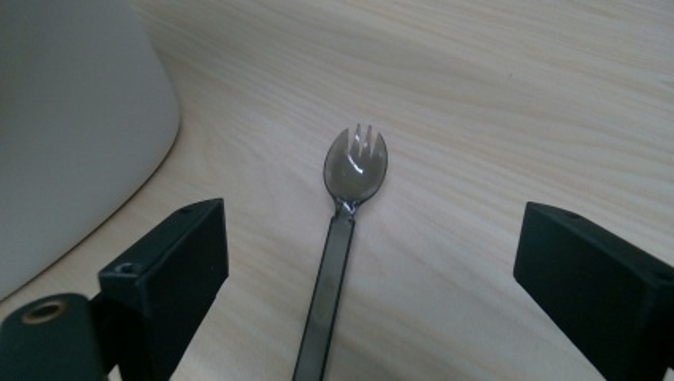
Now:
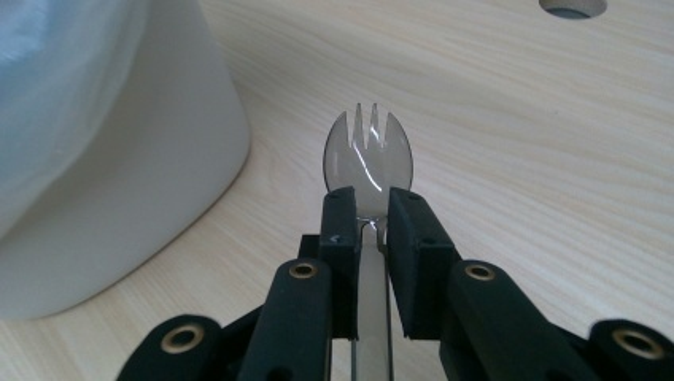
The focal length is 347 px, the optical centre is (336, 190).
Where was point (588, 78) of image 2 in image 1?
[538, 40]
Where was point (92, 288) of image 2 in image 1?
out of view
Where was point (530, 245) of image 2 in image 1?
[495, 211]
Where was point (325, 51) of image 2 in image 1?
[263, 16]
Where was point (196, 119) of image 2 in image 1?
[101, 84]
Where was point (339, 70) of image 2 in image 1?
[280, 36]
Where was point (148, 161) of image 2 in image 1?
[35, 135]
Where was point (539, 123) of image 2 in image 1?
[494, 85]
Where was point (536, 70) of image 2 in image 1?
[487, 33]
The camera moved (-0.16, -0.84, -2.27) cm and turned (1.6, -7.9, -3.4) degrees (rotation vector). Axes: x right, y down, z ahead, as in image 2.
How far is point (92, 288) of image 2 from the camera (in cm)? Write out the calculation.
Match in image 1: out of view, so can't triangulate
Estimated depth ≈ 18.0 cm
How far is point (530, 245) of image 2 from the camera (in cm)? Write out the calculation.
Match in image 1: (495, 211)
Lens distortion: small
With the camera's turn undone = (495, 211) rotated by (-1.6, 7.9, 3.4) degrees = (556, 234)
Disparity in x = 556 - 530 = 26 px
Pixels from centre = 556 - 336 = 220 px
Depth = (focal length * move right - pixels from centre * move ahead) / disparity = (347 * (-0.16) - 220 * (-2.27)) / 26 = (-55.52 - (-499.4)) / 26 = 443.88 / 26 = 17.1 cm
